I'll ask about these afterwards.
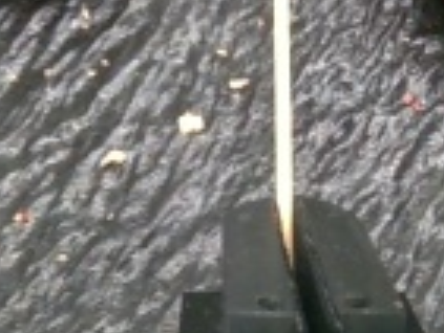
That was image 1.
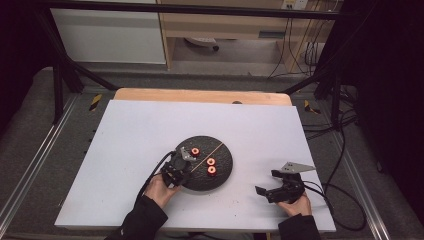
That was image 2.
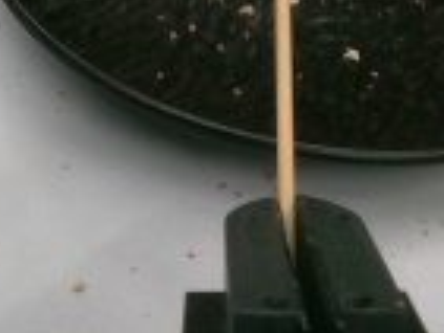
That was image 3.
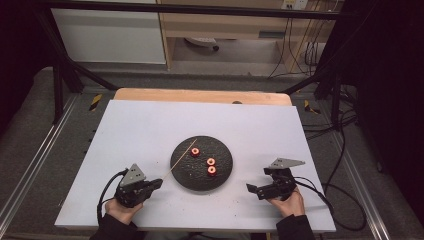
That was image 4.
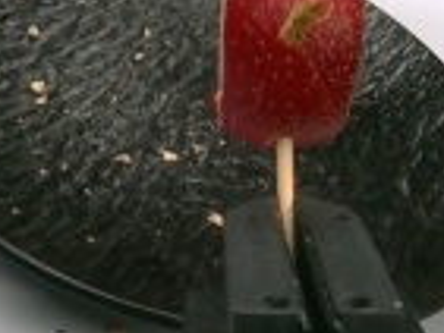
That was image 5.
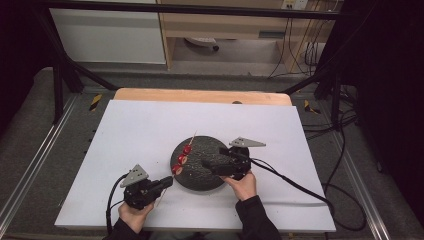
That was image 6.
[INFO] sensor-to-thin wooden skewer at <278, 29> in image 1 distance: 13.0 cm
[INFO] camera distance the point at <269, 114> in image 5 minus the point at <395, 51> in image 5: -18.2 cm
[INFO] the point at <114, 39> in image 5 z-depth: 25.0 cm
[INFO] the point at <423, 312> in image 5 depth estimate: 17.5 cm
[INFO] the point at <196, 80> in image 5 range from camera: 24.7 cm
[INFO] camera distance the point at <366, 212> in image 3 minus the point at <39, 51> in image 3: -2.7 cm
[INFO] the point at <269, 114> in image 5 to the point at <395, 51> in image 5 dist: 19.7 cm
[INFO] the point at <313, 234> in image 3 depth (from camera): 9.4 cm
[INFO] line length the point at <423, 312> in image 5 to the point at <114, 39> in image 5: 14.4 cm
